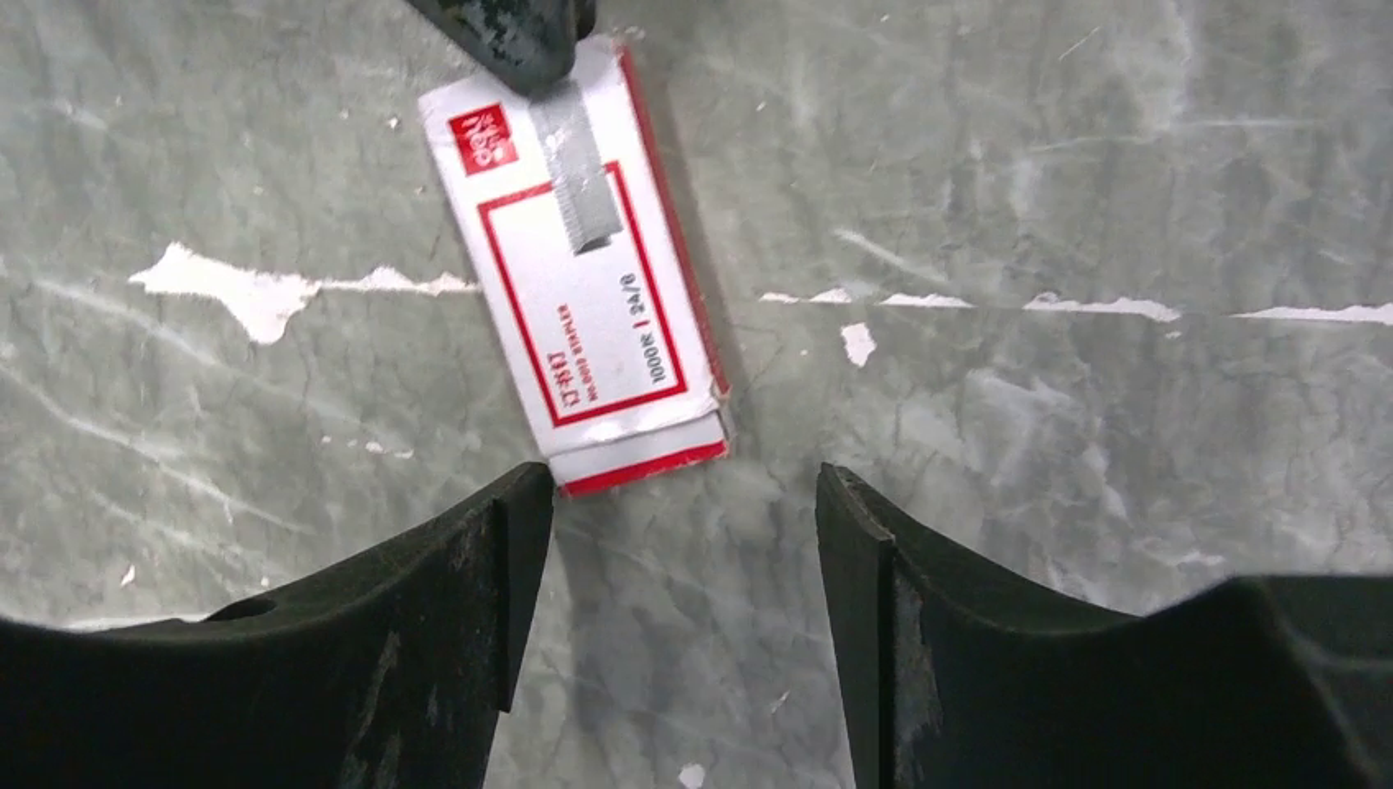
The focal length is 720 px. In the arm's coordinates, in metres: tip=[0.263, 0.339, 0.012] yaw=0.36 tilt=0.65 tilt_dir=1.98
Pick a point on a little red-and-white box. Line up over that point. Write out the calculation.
Little red-and-white box: pixel (597, 311)
Going straight down, the gripper lands at: (683, 472)
Gap right in the picture ≈ -0.014 m
Gap up in the picture ≈ 0.036 m
Picture right, in the arm's axes = (cos(yaw), sin(yaw)) = (cos(0.36), sin(0.36)) = (0.936, 0.352)
Picture up, in the arm's axes = (-sin(yaw), cos(yaw)) = (-0.352, 0.936)
Move = gap right · picture right + gap up · picture up = -0.014 · (0.936, 0.352) + 0.036 · (-0.352, 0.936) = (-0.026, 0.029) m
New position = tip + move = (0.263, 0.339) + (-0.026, 0.029) = (0.237, 0.368) m
Distance to move = √((-0.026)² + 0.029²) = 0.039 m
Lined up already (within 0.02 m)? 0.039 ≥ 0.02, so no
